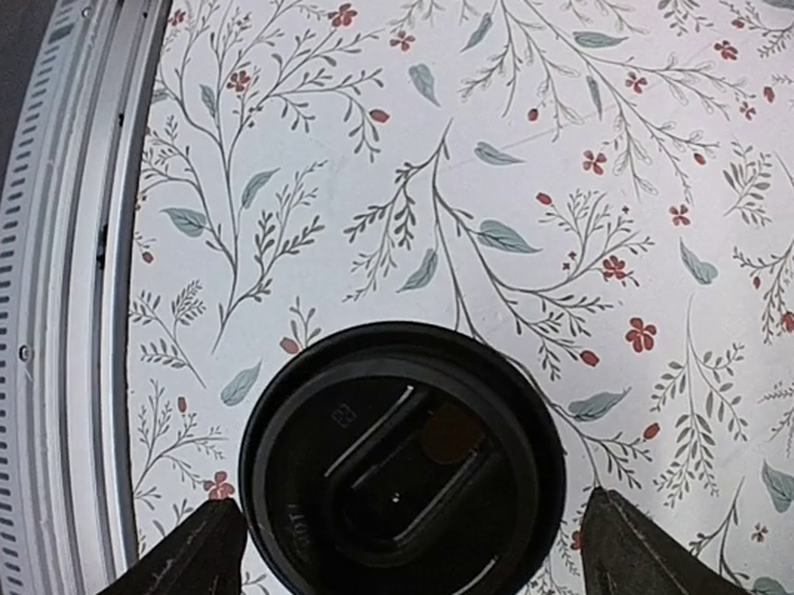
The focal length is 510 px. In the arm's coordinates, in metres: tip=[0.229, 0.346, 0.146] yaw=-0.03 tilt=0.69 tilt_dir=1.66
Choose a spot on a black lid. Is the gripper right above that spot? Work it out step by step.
Black lid: pixel (403, 474)
Going straight down, the gripper lands at: (418, 502)
Offset right in the picture: about -0.003 m
Offset up in the picture: about 0.007 m
Picture right, in the arm's axes = (cos(yaw), sin(yaw)) = (cos(-0.03), sin(-0.03)) = (1.000, -0.030)
Picture up, in the arm's axes = (-sin(yaw), cos(yaw)) = (0.030, 1.000)
Move = offset right * picture right + offset up * picture up = -0.003 * (1.000, -0.030) + 0.007 * (0.030, 1.000) = (-0.003, 0.007) m
New position = tip + move = (0.229, 0.346) + (-0.003, 0.007) = (0.226, 0.353) m
Distance to move = sqrt((-0.003)^2 + 0.007^2) = 0.008 m
Lined up (within 0.02 m)? 0.008 < 0.02, so yes
